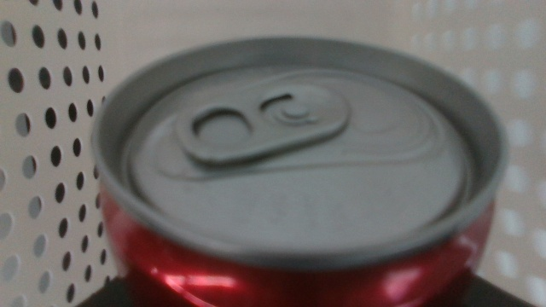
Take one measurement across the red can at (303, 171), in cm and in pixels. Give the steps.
Real size ≈ 17.5 cm
Edges: (100, 171), (501, 172)
Size in pixels = √((501 − 100)² + (172 − 171)²) = 401 px
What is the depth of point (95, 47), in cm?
20.0
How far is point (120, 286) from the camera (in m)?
0.083
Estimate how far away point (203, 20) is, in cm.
22.4
